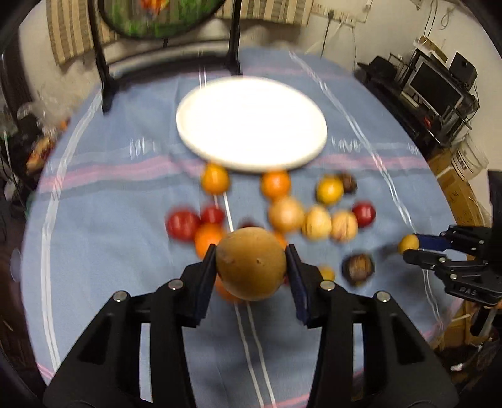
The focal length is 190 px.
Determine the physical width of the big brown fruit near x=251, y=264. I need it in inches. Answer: 1.6 inches
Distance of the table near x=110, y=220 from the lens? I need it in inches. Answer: 8.3 inches
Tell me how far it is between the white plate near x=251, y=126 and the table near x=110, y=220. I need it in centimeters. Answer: 26.9 centimeters
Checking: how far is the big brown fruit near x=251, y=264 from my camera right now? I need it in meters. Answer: 0.098 meters
